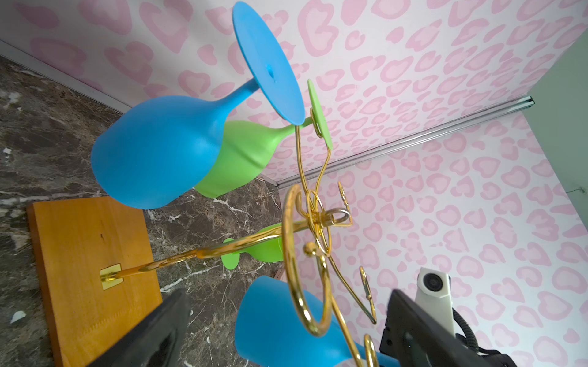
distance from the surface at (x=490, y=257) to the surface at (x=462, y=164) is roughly 0.302 m
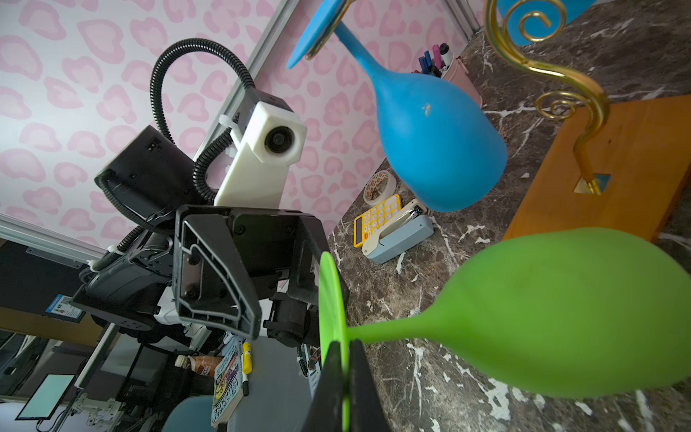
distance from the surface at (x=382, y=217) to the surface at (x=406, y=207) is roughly 0.088 m
